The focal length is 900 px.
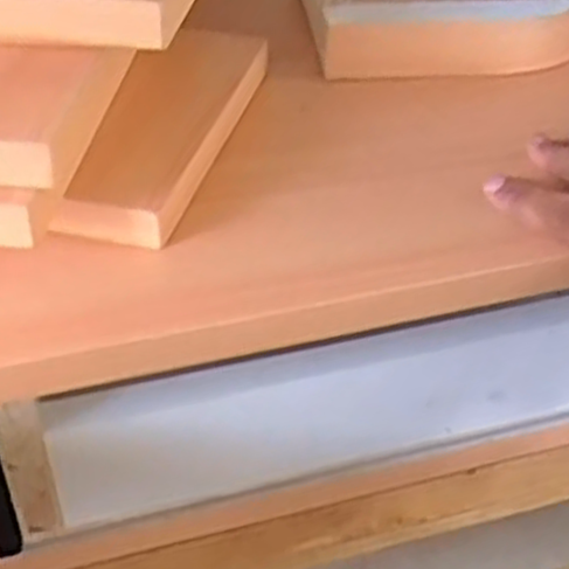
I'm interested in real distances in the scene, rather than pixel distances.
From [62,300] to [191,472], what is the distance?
0.12 meters

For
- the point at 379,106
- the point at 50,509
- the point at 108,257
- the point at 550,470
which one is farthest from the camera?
the point at 550,470

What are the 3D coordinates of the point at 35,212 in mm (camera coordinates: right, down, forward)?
(-92, -27, 332)

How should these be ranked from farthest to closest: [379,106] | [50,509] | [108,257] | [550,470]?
[550,470] > [379,106] > [50,509] > [108,257]

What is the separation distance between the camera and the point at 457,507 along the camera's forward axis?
0.53m

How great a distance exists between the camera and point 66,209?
13.99 inches

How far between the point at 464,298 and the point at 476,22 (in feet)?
0.51

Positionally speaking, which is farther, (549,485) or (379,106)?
(549,485)

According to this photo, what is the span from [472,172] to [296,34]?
0.17m

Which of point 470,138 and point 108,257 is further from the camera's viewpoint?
point 470,138

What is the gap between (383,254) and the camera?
14.31 inches

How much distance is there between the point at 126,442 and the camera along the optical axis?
38.9cm

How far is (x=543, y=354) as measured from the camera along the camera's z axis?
1.421 feet

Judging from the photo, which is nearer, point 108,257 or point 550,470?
point 108,257

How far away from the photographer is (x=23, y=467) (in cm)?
38.2

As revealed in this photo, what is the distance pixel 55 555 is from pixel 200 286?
0.556 ft

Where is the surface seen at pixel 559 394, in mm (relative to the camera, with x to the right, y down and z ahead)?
(140, 56, 458)

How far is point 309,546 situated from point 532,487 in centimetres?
14.4

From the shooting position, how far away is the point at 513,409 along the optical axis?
1.499 ft

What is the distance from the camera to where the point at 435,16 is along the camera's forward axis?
45.8cm

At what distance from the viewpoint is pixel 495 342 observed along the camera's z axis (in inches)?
16.46

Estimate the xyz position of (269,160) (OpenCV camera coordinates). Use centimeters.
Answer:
(-0.7, -5.6, 40.5)

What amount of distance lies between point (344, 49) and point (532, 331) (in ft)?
0.55
